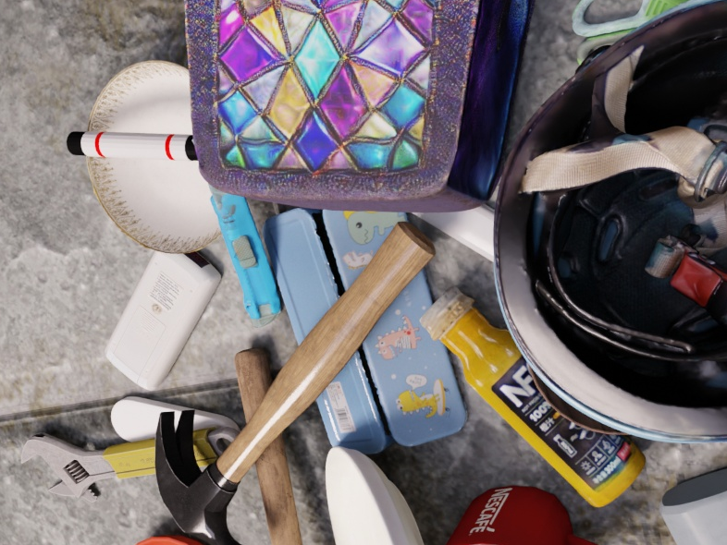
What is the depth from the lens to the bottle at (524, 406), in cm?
61.8
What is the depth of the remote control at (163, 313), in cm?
74.4
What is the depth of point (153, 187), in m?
0.642
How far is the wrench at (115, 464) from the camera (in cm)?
78.8
